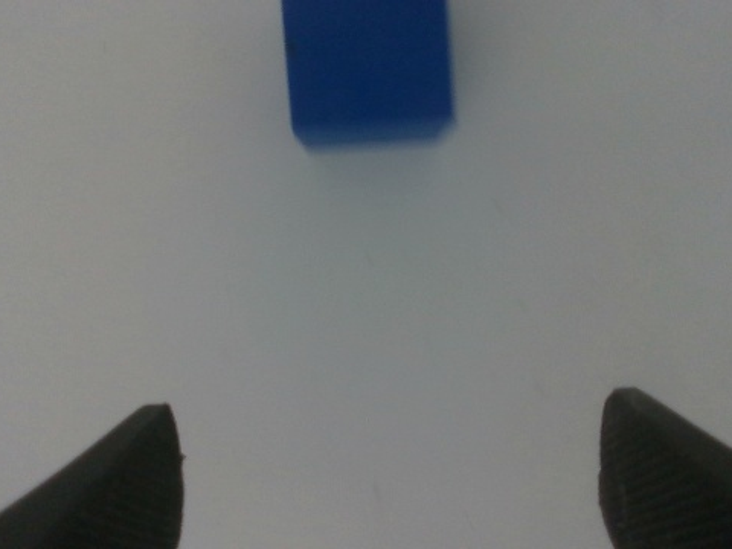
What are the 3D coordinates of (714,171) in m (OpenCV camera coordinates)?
(0.131, -0.039, 0.261)

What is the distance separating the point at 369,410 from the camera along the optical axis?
0.875 feet

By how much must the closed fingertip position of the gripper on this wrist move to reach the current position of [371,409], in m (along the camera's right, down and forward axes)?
(-0.003, 0.021, 0.147)

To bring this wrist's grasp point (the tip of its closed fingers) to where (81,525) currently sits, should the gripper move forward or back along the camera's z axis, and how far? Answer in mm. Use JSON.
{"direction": "back", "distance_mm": 33}

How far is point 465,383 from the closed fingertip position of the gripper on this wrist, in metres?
0.151

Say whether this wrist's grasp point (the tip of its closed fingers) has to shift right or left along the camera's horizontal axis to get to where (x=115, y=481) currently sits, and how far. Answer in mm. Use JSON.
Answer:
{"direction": "left", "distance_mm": 39}

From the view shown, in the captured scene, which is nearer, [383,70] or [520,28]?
[383,70]

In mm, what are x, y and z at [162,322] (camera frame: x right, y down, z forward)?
(-78, 18, 266)

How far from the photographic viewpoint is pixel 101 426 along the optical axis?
268mm

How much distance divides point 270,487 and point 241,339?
0.058m

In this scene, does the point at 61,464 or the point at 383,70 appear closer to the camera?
the point at 383,70

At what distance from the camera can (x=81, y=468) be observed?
0.313 ft

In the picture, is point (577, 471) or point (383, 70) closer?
point (383, 70)

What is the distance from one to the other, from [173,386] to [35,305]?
60 mm

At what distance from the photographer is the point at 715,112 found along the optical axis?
0.260 metres

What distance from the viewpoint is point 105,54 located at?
26.1 centimetres

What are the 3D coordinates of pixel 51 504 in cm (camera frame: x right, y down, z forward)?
(-3.9, 2.8, 8.6)

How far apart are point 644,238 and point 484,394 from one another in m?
0.085

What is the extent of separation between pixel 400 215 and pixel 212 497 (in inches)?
5.15

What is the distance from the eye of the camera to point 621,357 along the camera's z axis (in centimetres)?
26.4

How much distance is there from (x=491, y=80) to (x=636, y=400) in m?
0.177

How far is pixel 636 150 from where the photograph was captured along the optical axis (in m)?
0.261

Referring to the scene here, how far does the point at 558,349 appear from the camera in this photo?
0.265 metres

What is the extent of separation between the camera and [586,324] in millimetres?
264

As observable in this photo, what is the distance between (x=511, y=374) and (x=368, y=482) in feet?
0.228
